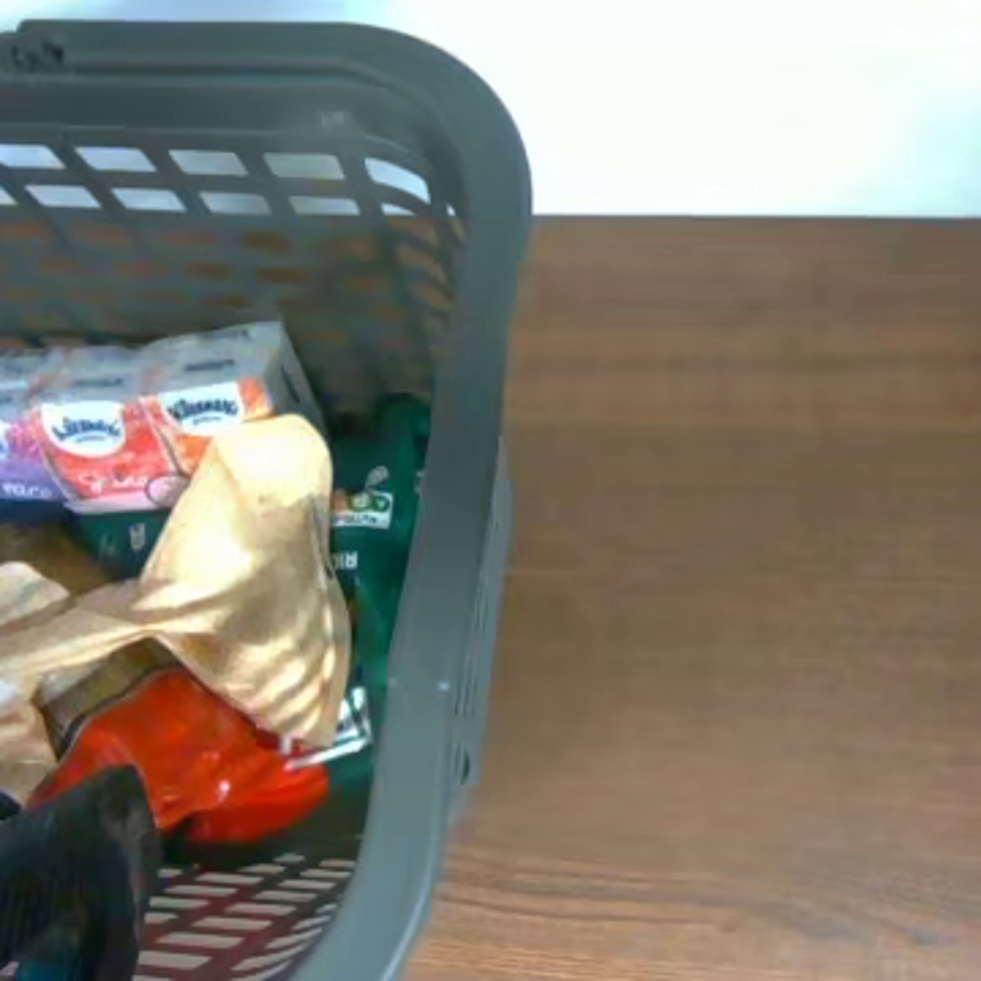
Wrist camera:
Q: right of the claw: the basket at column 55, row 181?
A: Nope
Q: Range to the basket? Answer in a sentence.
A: The basket sits about 33.8 cm away.
